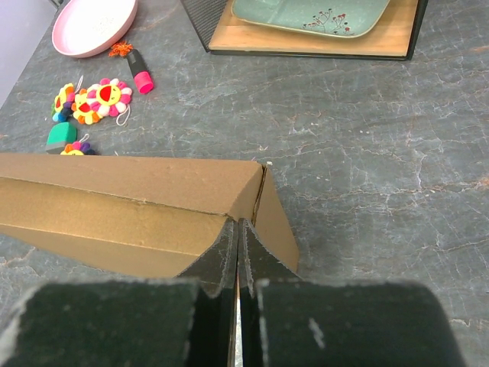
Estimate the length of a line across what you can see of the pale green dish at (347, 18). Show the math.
True span: about 19.1 cm
Edges: (240, 19), (379, 19)
Apparent span = 379 - 240 = 139 px
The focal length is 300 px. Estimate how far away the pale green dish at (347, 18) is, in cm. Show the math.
Distance = focal length * true span / apparent span = 300 * 19.1 / 139 = 41.2 cm
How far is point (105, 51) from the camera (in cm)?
57.2
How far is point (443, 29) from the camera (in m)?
0.37
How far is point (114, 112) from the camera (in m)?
0.49
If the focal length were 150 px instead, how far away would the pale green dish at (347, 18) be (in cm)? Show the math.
Distance = focal length * true span / apparent span = 150 * 19.1 / 139 = 20.6 cm
